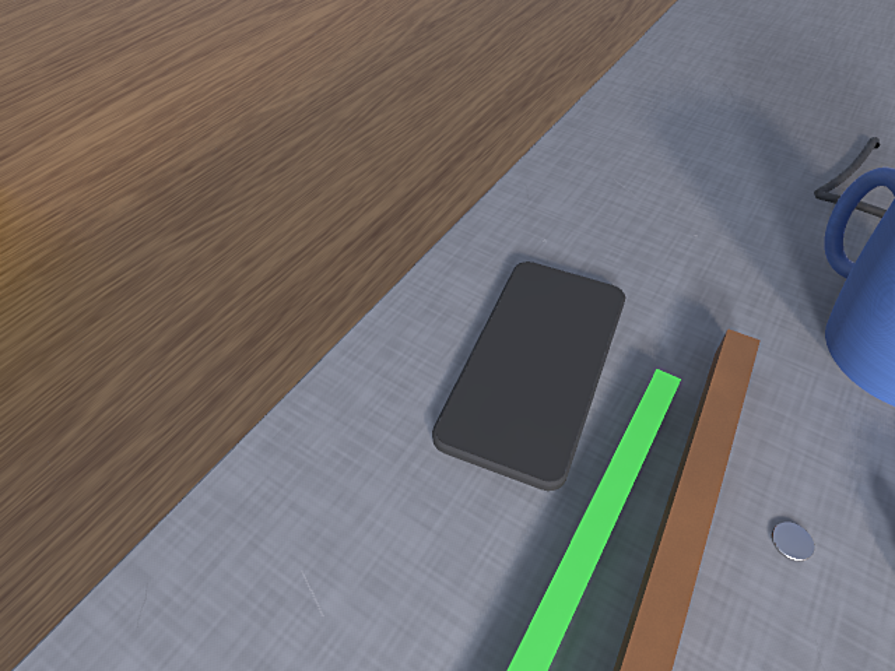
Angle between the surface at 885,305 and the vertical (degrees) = 3
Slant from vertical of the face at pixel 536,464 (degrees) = 90
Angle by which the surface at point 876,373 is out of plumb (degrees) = 8
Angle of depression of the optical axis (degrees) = 50
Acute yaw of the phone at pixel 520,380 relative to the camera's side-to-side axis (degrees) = 67
